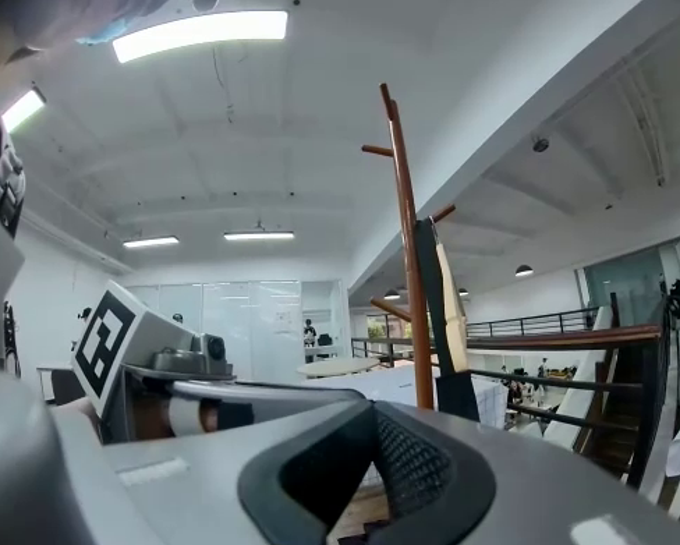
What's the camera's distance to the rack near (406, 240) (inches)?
Around 15.1 inches
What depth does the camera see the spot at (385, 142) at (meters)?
Around 2.537 meters
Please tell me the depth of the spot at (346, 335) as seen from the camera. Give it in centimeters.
Around 443.4 centimeters
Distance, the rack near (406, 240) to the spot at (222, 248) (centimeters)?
Around 512.8 centimeters
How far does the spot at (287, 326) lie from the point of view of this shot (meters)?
Around 4.310 meters
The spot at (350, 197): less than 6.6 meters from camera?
Yes
